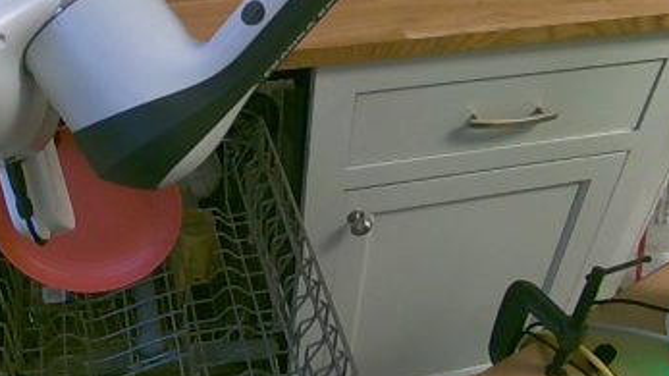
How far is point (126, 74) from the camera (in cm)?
42.6
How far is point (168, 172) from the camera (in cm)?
44.4
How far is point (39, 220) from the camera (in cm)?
56.8
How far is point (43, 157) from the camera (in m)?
0.600
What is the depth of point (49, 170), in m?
0.602
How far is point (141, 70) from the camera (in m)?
0.427
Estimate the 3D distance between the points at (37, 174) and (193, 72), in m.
0.197
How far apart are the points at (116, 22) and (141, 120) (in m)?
0.060
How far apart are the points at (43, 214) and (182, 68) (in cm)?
20.2
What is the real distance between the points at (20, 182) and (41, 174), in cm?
2.3
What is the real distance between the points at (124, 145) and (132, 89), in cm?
3.2
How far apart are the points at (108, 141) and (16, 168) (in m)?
0.150
